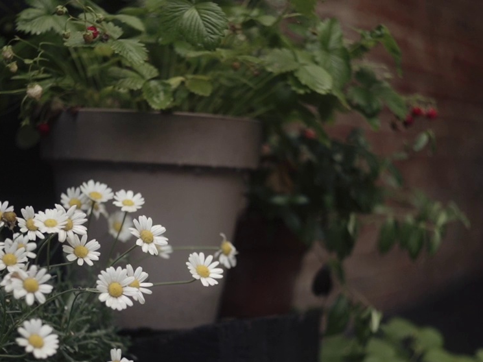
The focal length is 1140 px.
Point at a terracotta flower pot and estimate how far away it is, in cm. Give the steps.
Location: (168, 189)
Opposite edges: (126, 111), (215, 316)
Span in the image = sqrt((215 - 126)**2 + (316 - 111)**2) = 223 px
Real span ~ 23.4 cm
Distance from the camera = focal length * real span / span in the image = 1140 * 23.4 / 223 = 119.6 cm
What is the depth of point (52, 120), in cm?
118.6
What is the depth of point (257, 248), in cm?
143.3
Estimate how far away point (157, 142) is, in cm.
116.6
